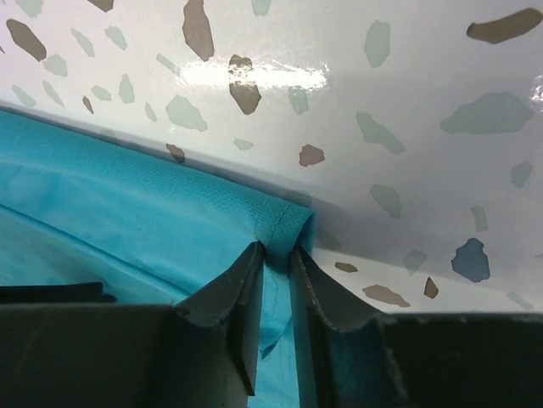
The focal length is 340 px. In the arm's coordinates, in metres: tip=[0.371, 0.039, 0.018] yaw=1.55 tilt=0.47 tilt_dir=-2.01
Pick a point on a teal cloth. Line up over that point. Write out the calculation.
Teal cloth: at (95, 210)
Going straight down, the gripper lands at: (275, 249)
Error right in the image ~ -0.131 m
Error up in the image ~ -0.029 m, ignoring height (the point only appears above the landing spot because of the viewpoint)
Image right, in the arm's axes = (cos(yaw), sin(yaw)) = (cos(1.55), sin(1.55)) = (0.021, 1.000)
Image up, in the arm's axes = (-sin(yaw), cos(yaw)) = (-1.000, 0.021)
Move = error right * image right + error up * image up = -0.131 * (0.021, 1.000) + (-0.029) * (-1.000, 0.021) = (0.026, -0.132) m
New position = tip + move = (0.371, 0.039) + (0.026, -0.132) = (0.397, -0.093) m
Distance to move = sqrt(0.026**2 + (-0.132)**2) = 0.135 m
Lined up before the move (within 0.02 m)? 0.135 >= 0.02, so no
